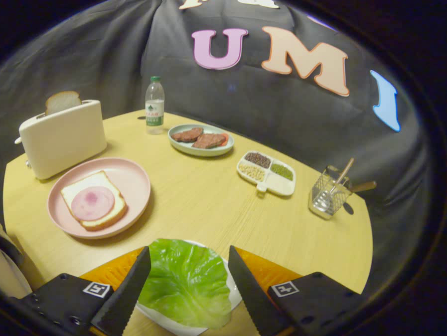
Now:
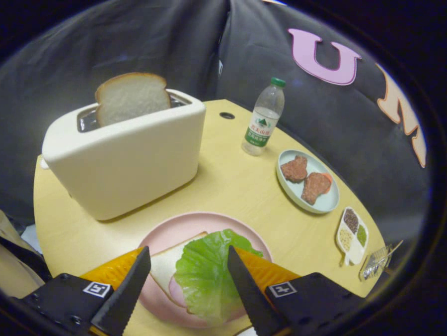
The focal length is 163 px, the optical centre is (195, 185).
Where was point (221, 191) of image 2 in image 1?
[124, 155]
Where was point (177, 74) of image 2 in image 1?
[108, 96]
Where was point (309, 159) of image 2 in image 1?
[206, 128]
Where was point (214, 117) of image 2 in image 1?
[133, 119]
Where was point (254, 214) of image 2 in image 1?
[146, 163]
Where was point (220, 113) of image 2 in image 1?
[137, 117]
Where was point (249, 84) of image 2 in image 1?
hidden
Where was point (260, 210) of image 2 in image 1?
[152, 161]
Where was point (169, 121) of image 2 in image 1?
[78, 109]
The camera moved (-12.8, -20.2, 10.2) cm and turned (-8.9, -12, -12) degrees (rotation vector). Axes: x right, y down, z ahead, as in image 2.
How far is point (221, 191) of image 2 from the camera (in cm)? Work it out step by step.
In image 1: (124, 155)
Lens distortion: too large to triangulate
Estimated depth ≈ 31.8 cm
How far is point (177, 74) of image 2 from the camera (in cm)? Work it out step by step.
In image 1: (108, 96)
Lens distortion: too large to triangulate
Estimated depth ≈ 56.2 cm
